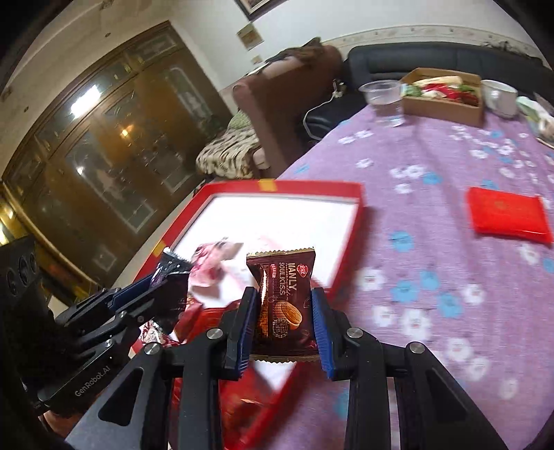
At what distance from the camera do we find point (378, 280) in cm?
16.0

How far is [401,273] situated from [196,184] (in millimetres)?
3148

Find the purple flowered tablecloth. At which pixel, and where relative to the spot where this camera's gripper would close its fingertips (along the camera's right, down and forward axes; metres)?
(432, 194), offset (0.157, -0.083, 0.052)

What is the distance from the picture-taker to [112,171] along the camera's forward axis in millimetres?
1996

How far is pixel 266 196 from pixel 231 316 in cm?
20.6

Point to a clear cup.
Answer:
(381, 93)

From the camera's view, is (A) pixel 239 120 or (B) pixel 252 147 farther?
(A) pixel 239 120

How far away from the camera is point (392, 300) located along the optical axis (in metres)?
0.145

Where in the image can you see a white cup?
[500,95]

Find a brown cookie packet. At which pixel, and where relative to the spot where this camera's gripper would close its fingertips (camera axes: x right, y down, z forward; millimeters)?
(284,297), offset (0, -3, -12)

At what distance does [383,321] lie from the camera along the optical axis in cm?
13.8

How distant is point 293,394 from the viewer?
12.7cm

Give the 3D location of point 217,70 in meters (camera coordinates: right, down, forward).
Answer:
(-0.929, -2.379, 2.228)

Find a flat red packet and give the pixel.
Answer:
[505, 214]

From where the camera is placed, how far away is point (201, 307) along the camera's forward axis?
0.617 feet

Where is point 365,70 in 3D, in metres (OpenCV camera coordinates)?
(0.555, -1.126, 1.022)

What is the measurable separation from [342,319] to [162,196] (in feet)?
10.135

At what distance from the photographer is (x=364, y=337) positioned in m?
0.077

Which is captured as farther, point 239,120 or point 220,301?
point 239,120

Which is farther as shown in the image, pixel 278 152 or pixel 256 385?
pixel 278 152

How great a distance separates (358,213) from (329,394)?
0.513 feet

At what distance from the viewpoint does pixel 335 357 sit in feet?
0.227
